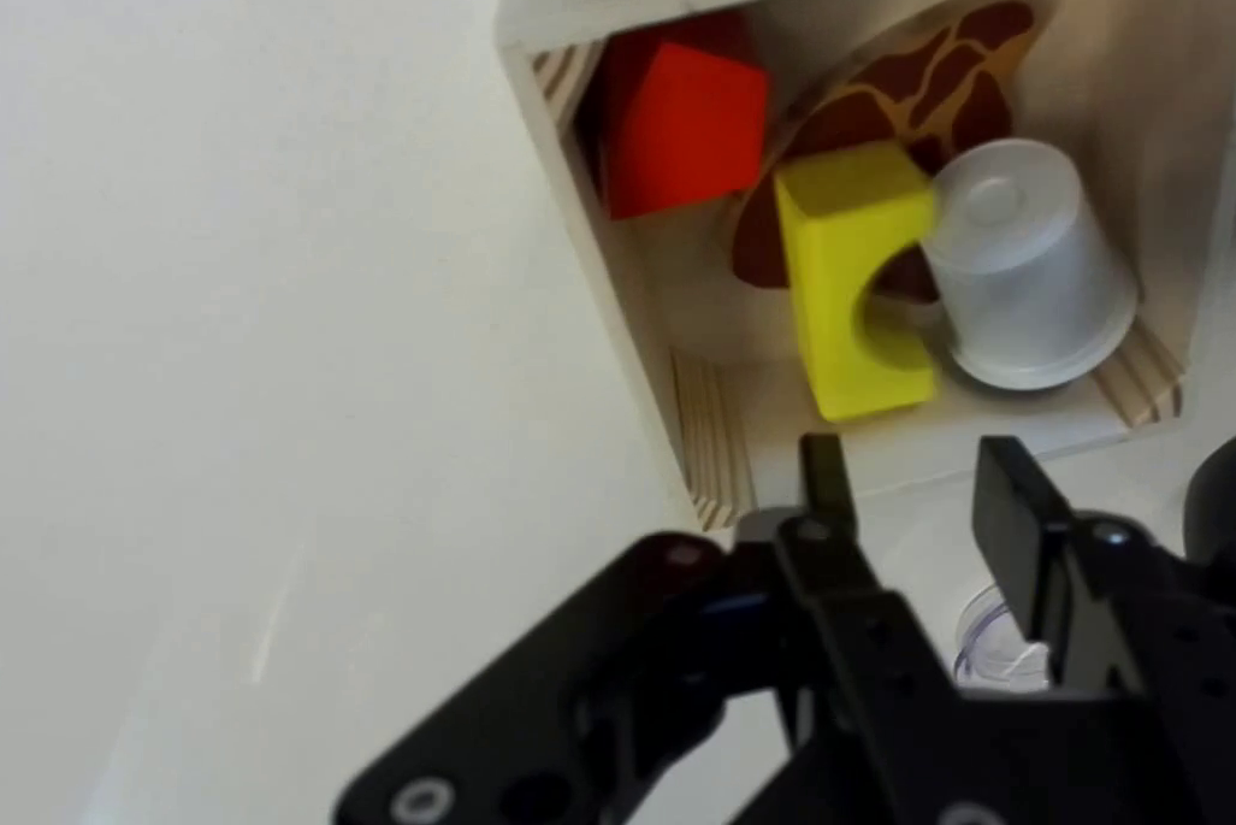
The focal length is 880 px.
If I'm looking through this camera, how far away is the red block at [687, 127]? (Unit: centimeters) Leave out the unit.
17.2
How much does the white cup-shaped pod measure along its longest side? (Unit: centimeters) Leave out the unit.
6.1
Before I pick it up, is the white cup-shaped pod wider than 5 centimetres?
no
I need the actual distance from the white cup-shaped pod at [1029, 271] to the red block at [687, 127], not the on-screen one. (Unit: centimeters) Leave out the unit.
8.2
depth from camera for the white cup-shaped pod
(Unit: centimeters) Leave out the unit.
19.6
Need depth of the yellow block at [837, 295] from the camera. (Unit: centimeters) Leave out the unit.
20.5
